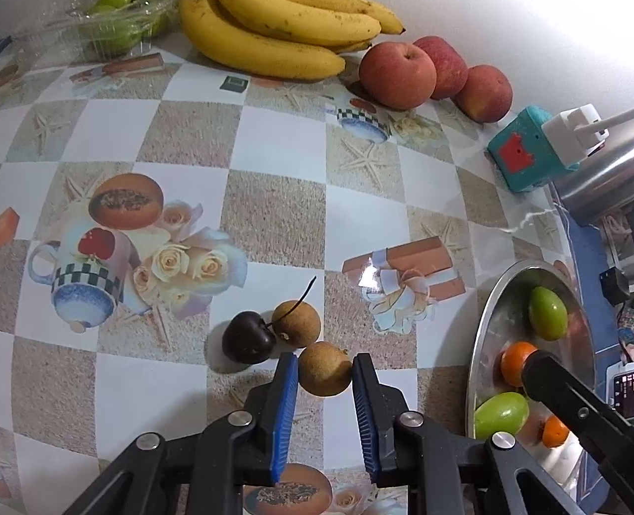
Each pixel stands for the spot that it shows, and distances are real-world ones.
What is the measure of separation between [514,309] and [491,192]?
123 millimetres

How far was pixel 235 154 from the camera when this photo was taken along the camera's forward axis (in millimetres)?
195

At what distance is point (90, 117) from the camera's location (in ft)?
0.557

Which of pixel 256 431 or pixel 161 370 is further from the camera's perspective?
pixel 161 370

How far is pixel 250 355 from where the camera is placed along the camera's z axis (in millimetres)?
144

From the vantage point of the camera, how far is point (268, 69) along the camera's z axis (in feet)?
0.735

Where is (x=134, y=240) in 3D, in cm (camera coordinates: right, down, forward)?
(-10.8, -1.2, 15.9)

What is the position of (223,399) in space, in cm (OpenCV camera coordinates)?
(-5.1, 7.6, 14.6)

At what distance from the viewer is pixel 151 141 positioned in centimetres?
18.0

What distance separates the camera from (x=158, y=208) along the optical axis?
16.9cm

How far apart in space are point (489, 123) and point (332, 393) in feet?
1.323

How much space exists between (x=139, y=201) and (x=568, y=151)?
35.9cm

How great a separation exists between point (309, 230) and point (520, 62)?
42.7 cm

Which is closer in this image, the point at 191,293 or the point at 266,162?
the point at 191,293

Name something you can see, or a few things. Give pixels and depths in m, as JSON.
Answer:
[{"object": "small brown round fruit", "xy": [325, 368], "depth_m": 0.118}, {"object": "checked tablecloth", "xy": [276, 139], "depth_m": 0.210}]

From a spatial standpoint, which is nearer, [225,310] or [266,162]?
[225,310]

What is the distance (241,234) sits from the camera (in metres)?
0.181

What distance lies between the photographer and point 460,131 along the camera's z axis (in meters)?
0.303
